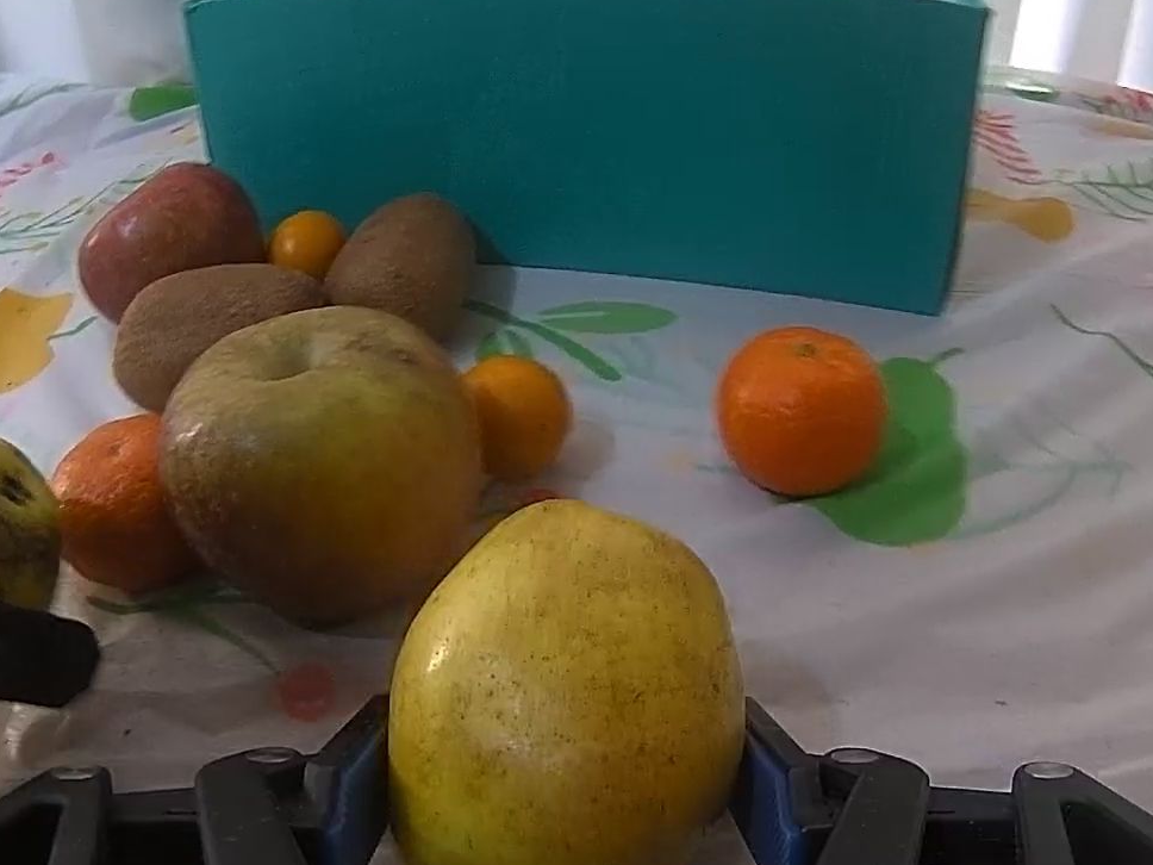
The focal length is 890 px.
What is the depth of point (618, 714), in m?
0.101
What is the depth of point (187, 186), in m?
0.264
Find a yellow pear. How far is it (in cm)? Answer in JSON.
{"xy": [568, 686], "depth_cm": 10.2}
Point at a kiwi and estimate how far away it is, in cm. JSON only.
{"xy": [403, 261], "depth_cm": 25.6}
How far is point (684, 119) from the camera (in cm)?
26.1
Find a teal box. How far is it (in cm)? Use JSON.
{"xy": [721, 105], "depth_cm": 25.5}
